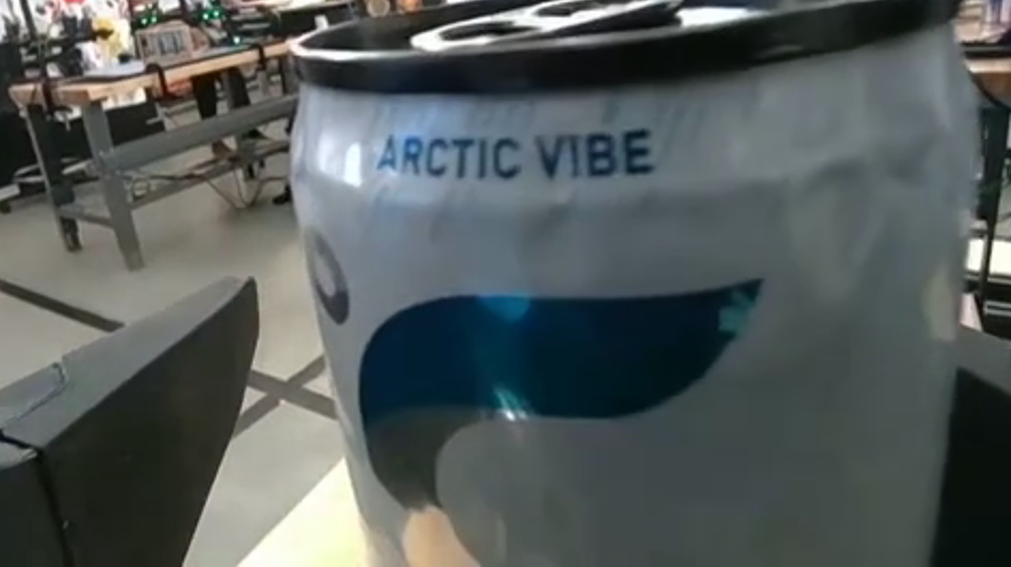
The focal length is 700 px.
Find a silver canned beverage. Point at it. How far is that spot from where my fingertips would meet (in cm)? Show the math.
Where the fingertips would meet: pixel (507, 308), depth ≈ 11.0 cm
Silver canned beverage: pixel (613, 225), depth ≈ 5.5 cm
Ahead = object depth - fingertip depth = 5.5 - 11.0 = -5.5 cm
Right of the fingertips ≈ 0.3 cm
Down from the fingertips ≈ -1.6 cm
Distance = √(ahead² + right² + down²) = √((-5.5)² + 0.3² + (-1.6)²) = 5.7 cm
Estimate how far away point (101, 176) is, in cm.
293.9
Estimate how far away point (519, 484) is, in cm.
6.4
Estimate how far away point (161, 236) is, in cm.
335.9
